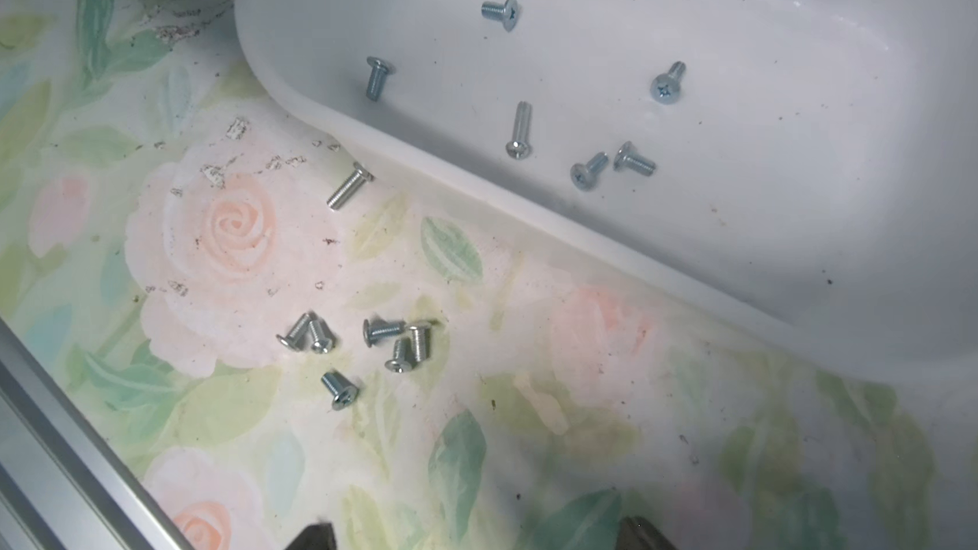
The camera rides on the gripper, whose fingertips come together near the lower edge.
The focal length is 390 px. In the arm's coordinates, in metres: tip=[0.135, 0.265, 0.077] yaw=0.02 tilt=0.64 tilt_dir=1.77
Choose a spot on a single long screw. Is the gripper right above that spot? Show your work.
Single long screw: at (350, 186)
Going straight down, the gripper lands at: (487, 470)
Gap right in the picture ≈ -0.063 m
Gap up in the picture ≈ 0.117 m
Picture right, in the arm's axes = (cos(yaw), sin(yaw)) = (cos(0.02), sin(0.02)) = (1.000, 0.020)
Picture up, in the arm's axes = (-sin(yaw), cos(yaw)) = (-0.020, 1.000)
Move = gap right × picture right + gap up × picture up = -0.063 × (1.000, 0.020) + 0.117 × (-0.020, 1.000) = (-0.065, 0.116) m
New position = tip + move = (0.135, 0.265) + (-0.065, 0.116) = (0.070, 0.381) m
Distance to move = √((-0.065)² + 0.116²) = 0.133 m
Lined up (within 0.02 m)? 0.133 ≥ 0.02, so no
